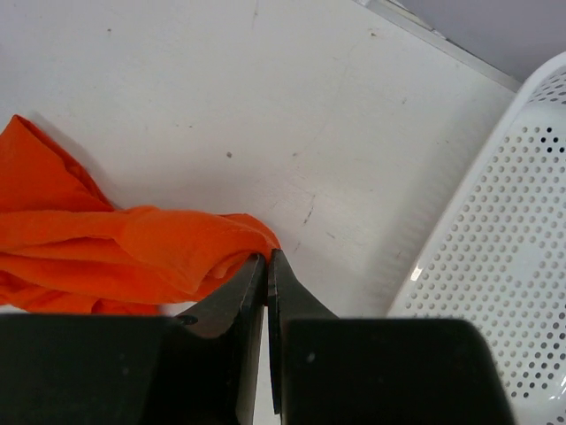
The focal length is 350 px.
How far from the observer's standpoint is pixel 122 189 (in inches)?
15.72

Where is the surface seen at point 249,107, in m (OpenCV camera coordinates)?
(-0.037, -0.123, 0.387)

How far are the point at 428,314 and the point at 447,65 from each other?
26.8 centimetres

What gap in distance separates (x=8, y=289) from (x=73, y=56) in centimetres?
27.4

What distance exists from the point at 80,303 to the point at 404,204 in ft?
1.17

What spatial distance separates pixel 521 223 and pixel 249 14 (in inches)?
14.67

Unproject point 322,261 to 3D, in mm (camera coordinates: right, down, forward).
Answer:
(43, 48, 379)

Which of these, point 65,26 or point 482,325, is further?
point 65,26

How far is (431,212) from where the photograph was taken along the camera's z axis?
0.37m

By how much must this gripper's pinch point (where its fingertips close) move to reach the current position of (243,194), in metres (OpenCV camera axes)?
(-0.038, -0.043, 0.238)

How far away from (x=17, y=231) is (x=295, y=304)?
1.116ft

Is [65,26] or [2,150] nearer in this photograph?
[2,150]

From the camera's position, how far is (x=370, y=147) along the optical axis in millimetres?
376

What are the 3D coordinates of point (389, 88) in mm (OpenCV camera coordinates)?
(116, -141, 375)

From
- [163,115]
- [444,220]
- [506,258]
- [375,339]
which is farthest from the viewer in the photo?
[163,115]

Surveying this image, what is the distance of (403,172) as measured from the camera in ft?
1.22

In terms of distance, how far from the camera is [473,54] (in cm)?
38.3

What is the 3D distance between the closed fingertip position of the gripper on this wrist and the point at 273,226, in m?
0.23

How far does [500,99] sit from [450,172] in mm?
93

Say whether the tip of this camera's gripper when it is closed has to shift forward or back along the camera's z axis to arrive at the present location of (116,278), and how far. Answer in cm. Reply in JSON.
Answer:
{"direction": "forward", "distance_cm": 17.4}

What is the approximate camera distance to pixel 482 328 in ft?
1.18

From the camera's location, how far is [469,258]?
362 millimetres

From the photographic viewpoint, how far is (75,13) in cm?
40.6

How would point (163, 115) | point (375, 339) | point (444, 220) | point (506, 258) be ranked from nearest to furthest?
point (375, 339), point (444, 220), point (506, 258), point (163, 115)

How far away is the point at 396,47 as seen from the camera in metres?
0.37

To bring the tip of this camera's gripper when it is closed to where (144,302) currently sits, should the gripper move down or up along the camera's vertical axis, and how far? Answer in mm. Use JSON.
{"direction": "down", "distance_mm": 62}

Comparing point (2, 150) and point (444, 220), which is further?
point (2, 150)
